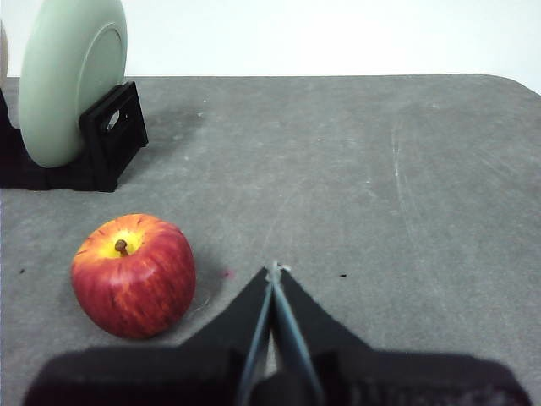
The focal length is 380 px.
The vertical direction in the picture that takes the plate located at (73,63) to the apple is down.
Direction to move the gripper sideways, away from the plate located at (73,63): right.
The gripper backs away from the apple by moving to the right.
the apple is the destination; in depth from the camera, the plate located at (73,63) goes closer
